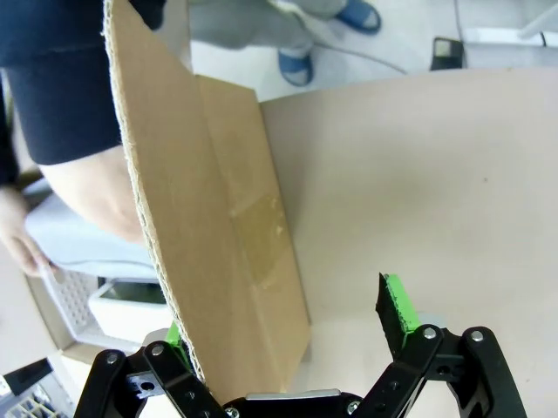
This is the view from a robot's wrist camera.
If I'm looking through this camera, how far away is the spot at (501, 143) (cm)? Answer: 21.5 centimetres
Checking: how far is the spot at (526, 342) from the spot at (525, 246) (cm)? Answer: 11.1 centimetres
How far is the spot at (378, 344) from me, looking through this camera (cm)? Answer: 29.3 centimetres
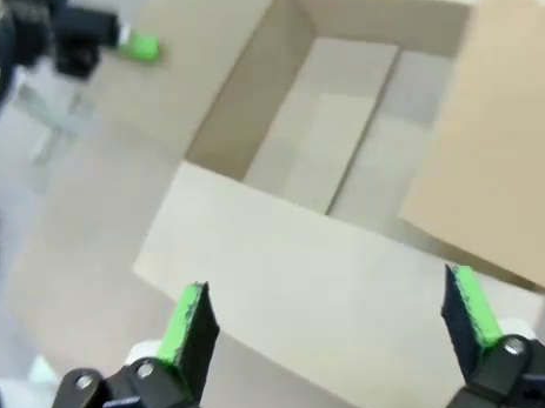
If I'm looking through this camera, how far away is the spot at (276, 394) (cm)? Answer: 40.1 centimetres
Checking: how far is the spot at (276, 394) from the spot at (337, 153) (cm)? Answer: 26.7 centimetres
How far is the spot at (128, 109) from me, looking through this camera (cm)? Answer: 38.8 centimetres
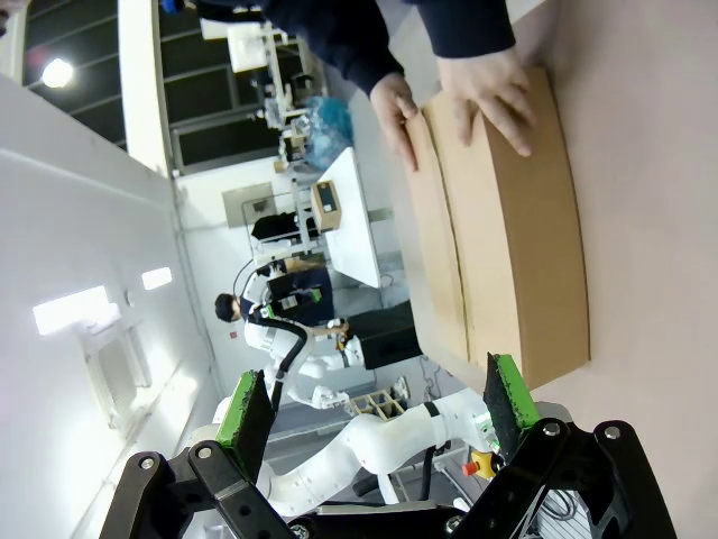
If I'm looking through this camera, how far away is the spot at (30, 438) (cm)? Answer: 132.6 centimetres
Checking: how far is the spot at (567, 254) from the spot at (537, 91) (cm)? Answer: 18.1 centimetres
How far is the spot at (567, 254) from me, looking through this camera (cm)? Answer: 40.6 centimetres
